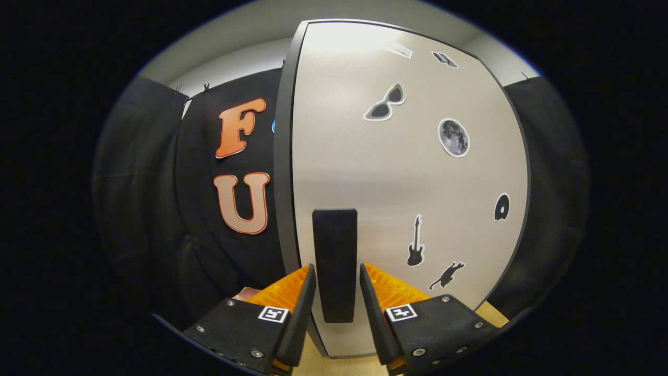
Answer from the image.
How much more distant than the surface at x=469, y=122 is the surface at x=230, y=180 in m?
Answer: 0.456 m
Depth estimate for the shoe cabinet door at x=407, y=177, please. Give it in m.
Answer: 0.138 m
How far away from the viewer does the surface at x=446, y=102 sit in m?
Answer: 0.132 m
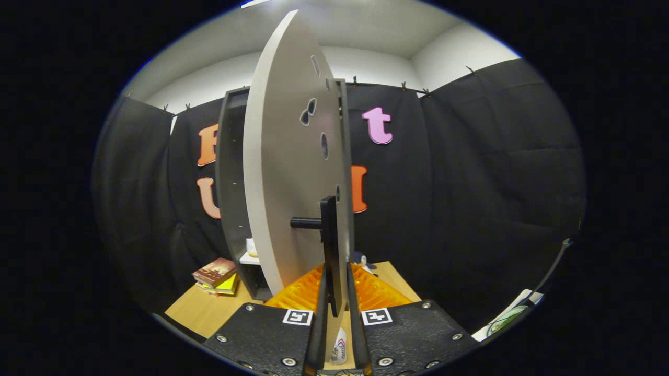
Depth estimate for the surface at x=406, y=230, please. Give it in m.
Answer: 0.766 m
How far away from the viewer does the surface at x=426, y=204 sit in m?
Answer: 0.765 m
